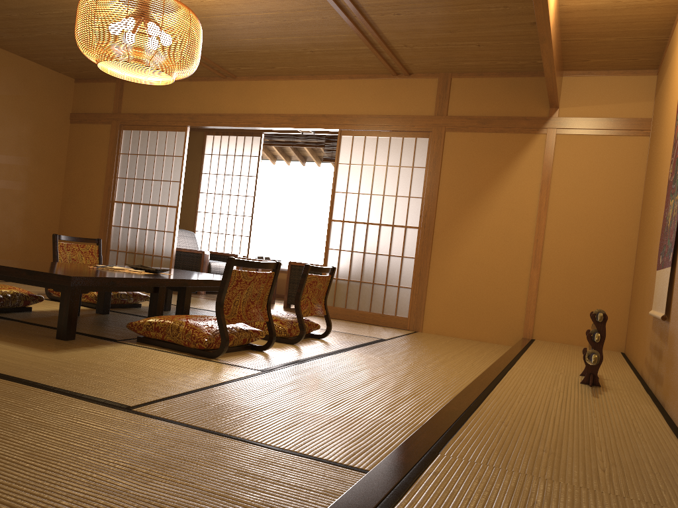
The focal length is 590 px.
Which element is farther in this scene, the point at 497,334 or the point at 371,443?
the point at 497,334

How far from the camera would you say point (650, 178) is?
452 centimetres

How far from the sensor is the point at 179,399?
2.21m

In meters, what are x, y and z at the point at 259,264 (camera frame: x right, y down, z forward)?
(-0.44, -0.01, 3.26)

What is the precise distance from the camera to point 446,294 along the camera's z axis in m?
5.56

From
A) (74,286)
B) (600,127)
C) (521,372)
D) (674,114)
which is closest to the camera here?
(74,286)

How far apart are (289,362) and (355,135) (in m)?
3.37

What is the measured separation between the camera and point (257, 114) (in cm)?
639

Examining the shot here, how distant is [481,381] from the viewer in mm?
2794

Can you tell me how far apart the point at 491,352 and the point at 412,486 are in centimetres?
353

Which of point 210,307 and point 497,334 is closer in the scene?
point 497,334

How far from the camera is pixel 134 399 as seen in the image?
7.03 ft

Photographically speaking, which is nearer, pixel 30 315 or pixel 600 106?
pixel 30 315

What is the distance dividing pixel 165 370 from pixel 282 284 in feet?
17.8

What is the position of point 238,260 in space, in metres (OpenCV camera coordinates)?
(-0.53, -0.03, 3.12)

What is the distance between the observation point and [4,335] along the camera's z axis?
309cm

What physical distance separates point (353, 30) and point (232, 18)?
1.01 metres

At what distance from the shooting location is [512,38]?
183 inches

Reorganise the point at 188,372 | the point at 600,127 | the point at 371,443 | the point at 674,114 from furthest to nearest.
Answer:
the point at 600,127 → the point at 674,114 → the point at 188,372 → the point at 371,443

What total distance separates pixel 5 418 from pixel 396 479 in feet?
3.98

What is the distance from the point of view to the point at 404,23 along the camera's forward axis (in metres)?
4.60

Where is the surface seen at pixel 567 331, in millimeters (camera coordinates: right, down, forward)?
(1999, 579, 5146)

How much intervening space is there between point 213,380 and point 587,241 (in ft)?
12.4
